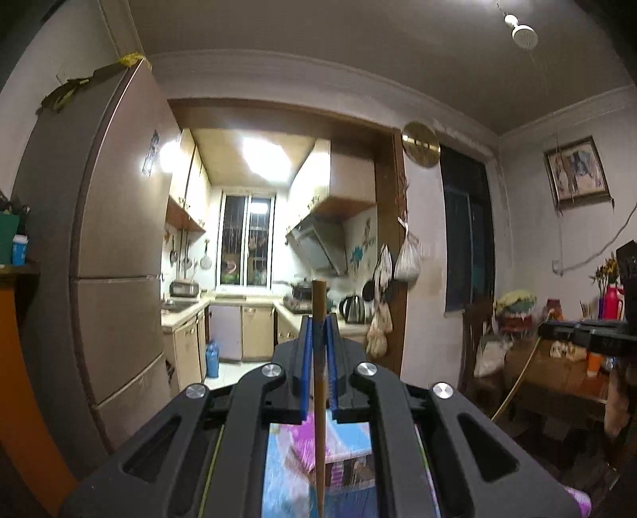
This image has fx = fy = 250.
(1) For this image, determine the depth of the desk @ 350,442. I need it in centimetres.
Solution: 47.9 centimetres.
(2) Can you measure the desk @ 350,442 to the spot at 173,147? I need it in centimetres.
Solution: 126.7 centimetres.
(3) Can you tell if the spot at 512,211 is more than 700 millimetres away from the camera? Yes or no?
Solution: Yes.
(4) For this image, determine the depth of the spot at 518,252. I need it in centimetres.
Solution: 170.4 centimetres.
